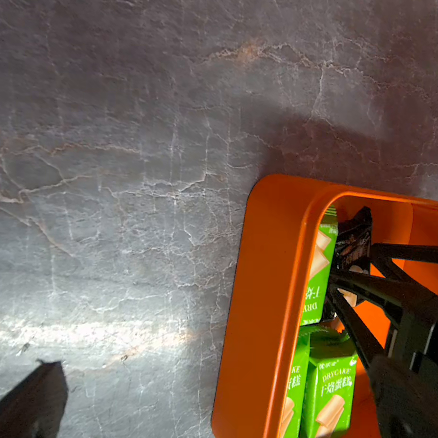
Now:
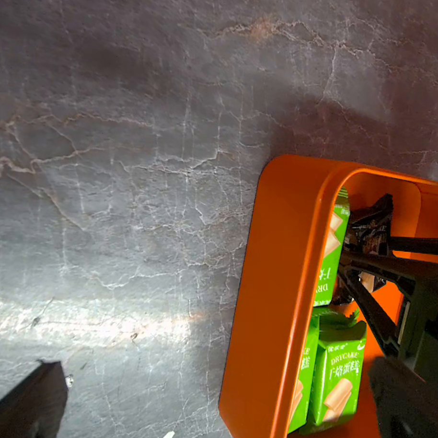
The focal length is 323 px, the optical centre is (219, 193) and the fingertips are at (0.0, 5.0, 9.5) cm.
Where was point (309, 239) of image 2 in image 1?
[296, 260]
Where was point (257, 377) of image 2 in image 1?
[247, 397]
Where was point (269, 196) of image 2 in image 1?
[257, 216]
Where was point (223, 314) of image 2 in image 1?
[213, 333]
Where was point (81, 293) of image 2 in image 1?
[71, 317]
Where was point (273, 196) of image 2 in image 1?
[261, 216]
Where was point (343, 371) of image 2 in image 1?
[335, 387]
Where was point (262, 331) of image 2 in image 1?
[251, 351]
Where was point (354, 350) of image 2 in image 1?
[346, 366]
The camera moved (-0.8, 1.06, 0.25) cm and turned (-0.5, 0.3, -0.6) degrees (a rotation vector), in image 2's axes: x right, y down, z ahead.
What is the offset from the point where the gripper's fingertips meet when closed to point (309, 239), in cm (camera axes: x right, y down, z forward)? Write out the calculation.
Same point in image 1: (296, 260)
Lens distortion: small
Corrected for the turn = (296, 260) rotated by (0.5, -0.3, 0.6) degrees = (293, 258)
Parallax in y = 258 - 239 = 19 px
Pixels from centre = 258 - 193 = 65 px
Depth = (focal length * move down - pixels from centre * move ahead) / parallax = (323 * 1.06 - 65 * 0.25) / 19 = (342.38 - 16.25) / 19 = 326.13 / 19 = 17.2 cm
Right of the camera = (x - centre x) * depth / focal length = (309 - 219) * 17.2 / 323 = 4.8 cm
Down from the camera = (y - centre y) * depth / focal length = (239 - 193) * 17.2 / 323 = 2.4 cm
Offset = (right, down, depth) - fingertips = (4.8, 2.4, 17.2) - (0.0, 5.0, 9.5) = (4.8, -2.6, 7.7) cm
Between the fingers? no
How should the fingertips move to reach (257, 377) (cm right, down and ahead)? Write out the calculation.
Same point in image 1: (247, 397)
Lens distortion: small, but non-square pixels can throw off triangulation
Depth: about 18.9 cm
Right of the camera: about 2.2 cm
Down from the camera: about 10.1 cm
Offset = (right, down, depth) - fingertips = (2.2, 10.1, 18.9) - (0.0, 5.0, 9.5) = (2.2, 5.1, 9.4) cm
Between the fingers? no
